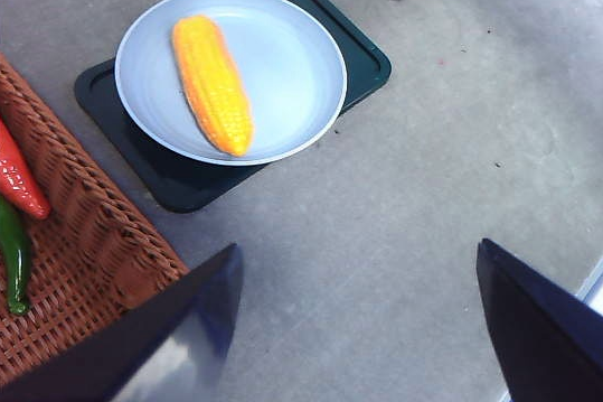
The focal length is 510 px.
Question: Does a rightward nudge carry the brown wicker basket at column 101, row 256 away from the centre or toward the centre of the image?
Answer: Toward the centre

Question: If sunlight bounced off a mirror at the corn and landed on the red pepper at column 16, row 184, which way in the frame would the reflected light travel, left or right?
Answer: Left

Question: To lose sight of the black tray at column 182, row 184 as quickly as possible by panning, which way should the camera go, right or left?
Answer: Right

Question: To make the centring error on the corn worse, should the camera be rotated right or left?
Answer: Right

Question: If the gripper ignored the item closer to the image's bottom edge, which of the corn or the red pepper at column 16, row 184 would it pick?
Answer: The corn

